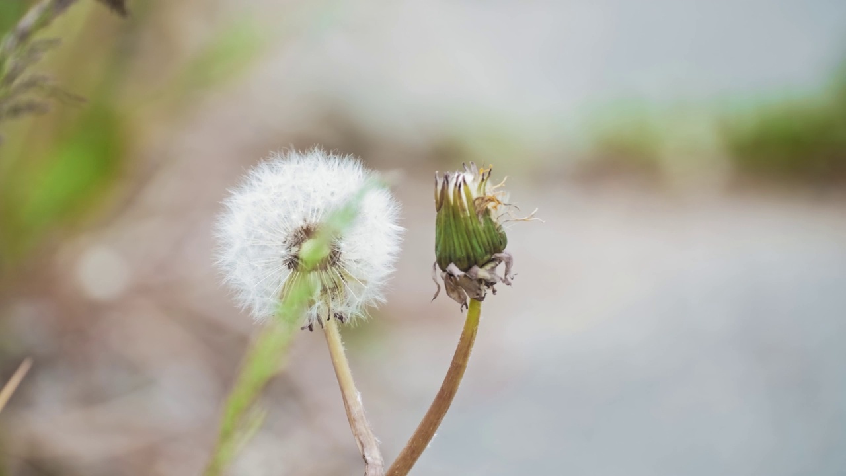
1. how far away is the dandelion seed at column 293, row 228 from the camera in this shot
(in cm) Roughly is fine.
19 cm
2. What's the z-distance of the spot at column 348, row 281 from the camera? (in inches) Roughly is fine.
7 in
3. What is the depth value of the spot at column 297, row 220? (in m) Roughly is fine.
0.19 m
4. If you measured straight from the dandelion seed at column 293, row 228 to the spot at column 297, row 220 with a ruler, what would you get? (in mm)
2 mm
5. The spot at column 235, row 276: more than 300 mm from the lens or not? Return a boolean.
False
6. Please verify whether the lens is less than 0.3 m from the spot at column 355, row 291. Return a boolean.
True
